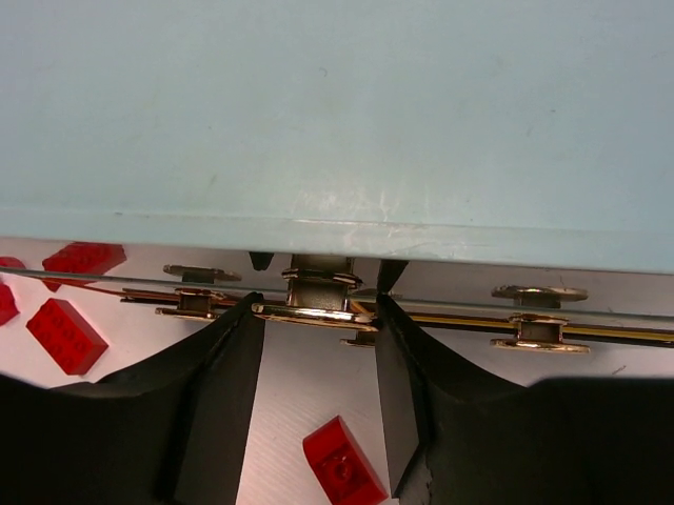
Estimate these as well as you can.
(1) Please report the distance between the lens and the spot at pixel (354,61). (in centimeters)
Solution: 10.1
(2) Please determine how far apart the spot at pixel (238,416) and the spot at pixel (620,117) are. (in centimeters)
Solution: 11.5
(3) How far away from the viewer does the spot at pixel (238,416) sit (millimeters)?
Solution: 110
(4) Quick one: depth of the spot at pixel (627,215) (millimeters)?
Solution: 82
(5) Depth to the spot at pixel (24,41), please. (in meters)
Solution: 0.121
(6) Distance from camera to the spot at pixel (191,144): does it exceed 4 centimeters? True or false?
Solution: true
